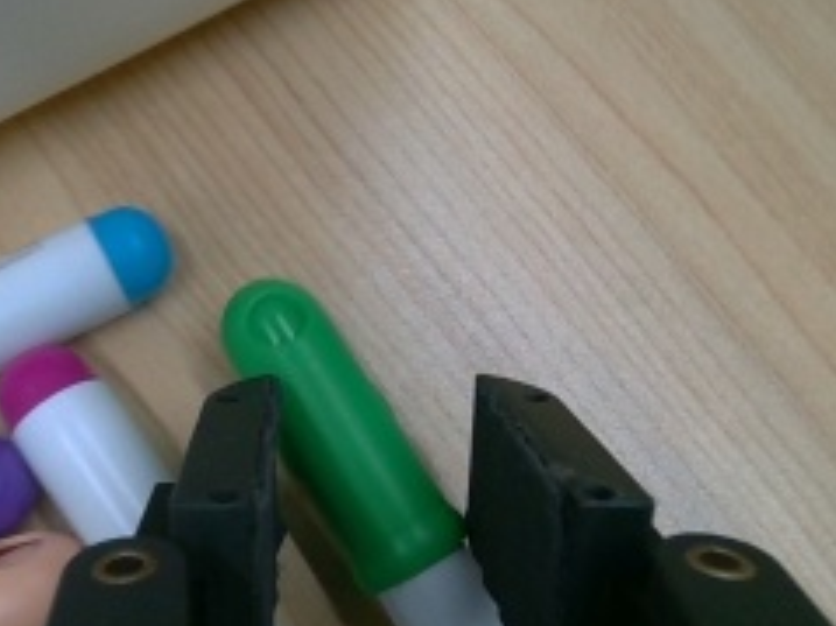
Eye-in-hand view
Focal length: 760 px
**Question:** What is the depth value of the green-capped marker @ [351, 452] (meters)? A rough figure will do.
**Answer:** It's roughly 0.09 m from the lens.

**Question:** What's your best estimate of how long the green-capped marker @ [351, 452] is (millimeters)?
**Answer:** Maybe 40 mm.

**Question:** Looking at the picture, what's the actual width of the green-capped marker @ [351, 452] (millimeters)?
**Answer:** Approximately 13 mm.

